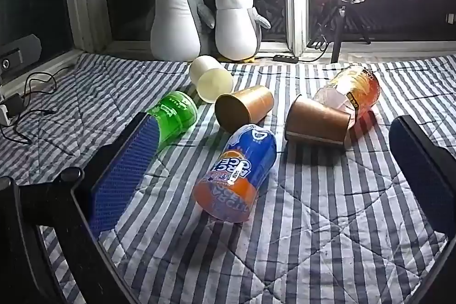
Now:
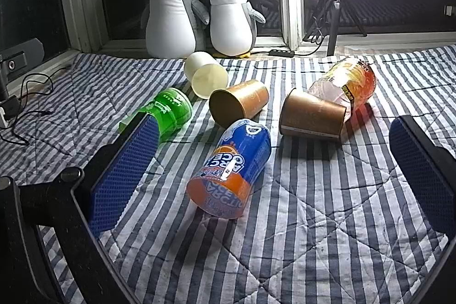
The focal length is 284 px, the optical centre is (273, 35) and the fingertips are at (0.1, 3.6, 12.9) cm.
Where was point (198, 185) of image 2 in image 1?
[204, 189]
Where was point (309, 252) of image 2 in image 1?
[313, 256]
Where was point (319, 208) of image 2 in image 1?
[323, 213]
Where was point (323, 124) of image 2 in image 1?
[328, 131]
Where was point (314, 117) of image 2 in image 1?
[319, 124]
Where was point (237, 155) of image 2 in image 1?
[244, 160]
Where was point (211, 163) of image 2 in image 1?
[218, 168]
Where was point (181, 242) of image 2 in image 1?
[186, 245]
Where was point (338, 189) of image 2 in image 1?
[341, 194]
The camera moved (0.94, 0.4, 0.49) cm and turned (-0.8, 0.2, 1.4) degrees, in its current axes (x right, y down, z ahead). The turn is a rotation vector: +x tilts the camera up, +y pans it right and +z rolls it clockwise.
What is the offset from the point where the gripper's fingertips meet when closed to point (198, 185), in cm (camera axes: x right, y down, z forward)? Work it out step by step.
In image 1: (204, 189)
Lens distortion: too large to triangulate
Depth by eye ≈ 25.5 cm
Right of the camera ≈ -7.7 cm
Down from the camera ≈ 15.5 cm
Offset = (right, down, depth) - fingertips = (-7.7, 15.5, 25.5) - (0.1, 3.6, 12.9) = (-7.8, 11.9, 12.6) cm
Between the fingers? no
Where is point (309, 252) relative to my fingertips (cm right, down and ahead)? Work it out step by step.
In image 1: (313, 256)
Lens distortion: too large to triangulate
Depth by eye ≈ 21.8 cm
Right of the camera ≈ 3.6 cm
Down from the camera ≈ 21.6 cm
Offset = (right, down, depth) - fingertips = (3.6, 21.6, 21.8) - (0.1, 3.6, 12.9) = (3.5, 18.0, 8.9) cm
Between the fingers? no
